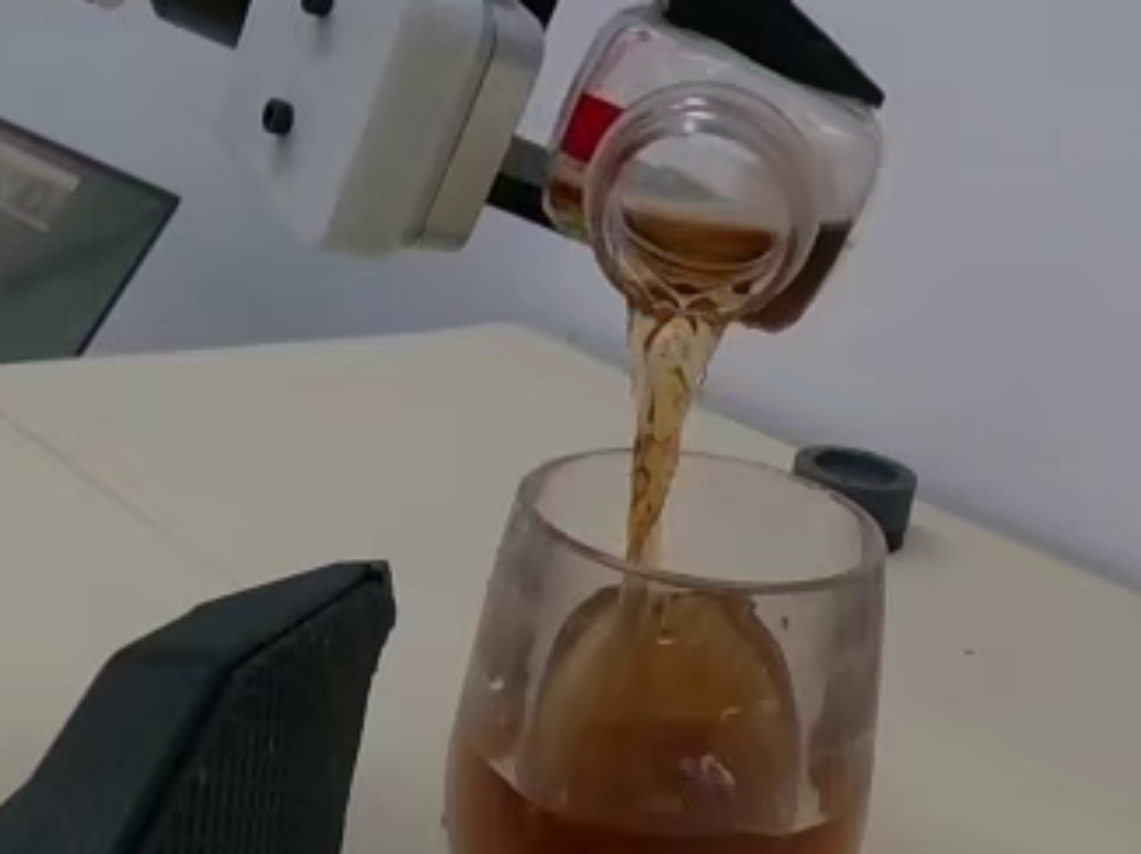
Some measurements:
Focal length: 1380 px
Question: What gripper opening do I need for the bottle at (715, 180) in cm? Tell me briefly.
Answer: I'd estimate 5.6cm.

